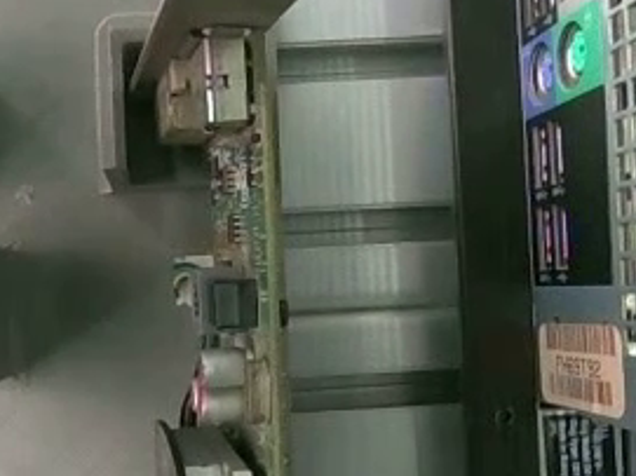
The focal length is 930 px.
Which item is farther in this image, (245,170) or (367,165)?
(367,165)

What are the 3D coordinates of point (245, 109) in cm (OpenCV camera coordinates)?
(-1.1, -1.9, 14.0)

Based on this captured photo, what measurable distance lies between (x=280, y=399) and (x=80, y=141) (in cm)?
10.1

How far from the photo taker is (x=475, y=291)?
0.701 feet

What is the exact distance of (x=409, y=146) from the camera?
0.230 m

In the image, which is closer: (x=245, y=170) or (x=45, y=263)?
(x=245, y=170)

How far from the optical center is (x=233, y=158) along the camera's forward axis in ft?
0.511

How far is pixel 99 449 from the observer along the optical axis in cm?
21.0

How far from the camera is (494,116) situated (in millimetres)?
215

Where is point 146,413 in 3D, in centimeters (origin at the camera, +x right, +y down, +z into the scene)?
(-4.0, 4.1, 21.3)

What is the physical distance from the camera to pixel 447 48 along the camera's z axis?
21.7 centimetres

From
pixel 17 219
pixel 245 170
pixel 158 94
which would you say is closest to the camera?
pixel 245 170

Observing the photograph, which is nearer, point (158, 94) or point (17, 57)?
point (158, 94)

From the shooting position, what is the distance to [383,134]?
23.0 cm

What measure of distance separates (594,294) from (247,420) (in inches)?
3.05

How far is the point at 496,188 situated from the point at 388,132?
31 millimetres

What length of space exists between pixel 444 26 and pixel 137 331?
9.9 centimetres

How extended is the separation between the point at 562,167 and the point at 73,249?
108 mm

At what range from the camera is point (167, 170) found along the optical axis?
0.665 feet

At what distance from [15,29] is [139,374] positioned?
0.086 meters

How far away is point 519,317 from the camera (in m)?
0.213

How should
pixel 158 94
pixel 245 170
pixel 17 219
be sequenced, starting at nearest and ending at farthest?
pixel 245 170
pixel 158 94
pixel 17 219

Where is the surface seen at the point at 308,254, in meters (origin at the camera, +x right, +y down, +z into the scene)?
(-0.003, 0.004, 0.226)
